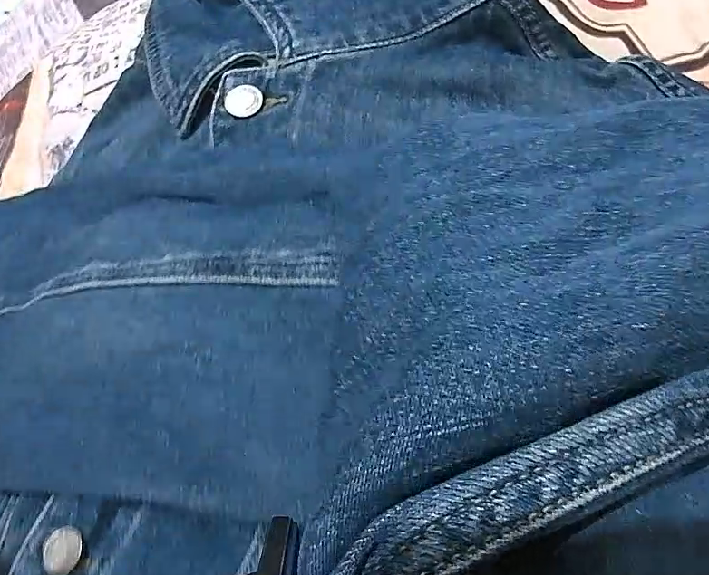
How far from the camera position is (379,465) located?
9.9 cm

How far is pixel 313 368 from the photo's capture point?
17.7cm

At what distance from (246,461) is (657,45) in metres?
0.262

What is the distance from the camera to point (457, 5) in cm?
21.9

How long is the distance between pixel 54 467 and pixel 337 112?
0.179m

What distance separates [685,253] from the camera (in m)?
0.103

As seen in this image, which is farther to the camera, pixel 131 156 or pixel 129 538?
pixel 131 156

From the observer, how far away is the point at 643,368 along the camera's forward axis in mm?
92

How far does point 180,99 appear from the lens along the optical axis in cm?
25.7

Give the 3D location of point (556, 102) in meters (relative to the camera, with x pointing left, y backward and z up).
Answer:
(-0.080, -0.204, 0.076)

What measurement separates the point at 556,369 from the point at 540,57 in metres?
0.183

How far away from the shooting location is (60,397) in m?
0.199

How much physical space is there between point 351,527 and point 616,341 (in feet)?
0.198

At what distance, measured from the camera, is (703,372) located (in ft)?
0.290

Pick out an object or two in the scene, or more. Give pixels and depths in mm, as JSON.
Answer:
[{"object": "jacket", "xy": [168, 338], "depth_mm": 199}]

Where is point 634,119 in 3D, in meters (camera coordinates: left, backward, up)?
(-0.081, -0.143, 0.052)

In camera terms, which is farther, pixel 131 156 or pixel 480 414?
pixel 131 156

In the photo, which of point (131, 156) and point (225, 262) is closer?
point (225, 262)
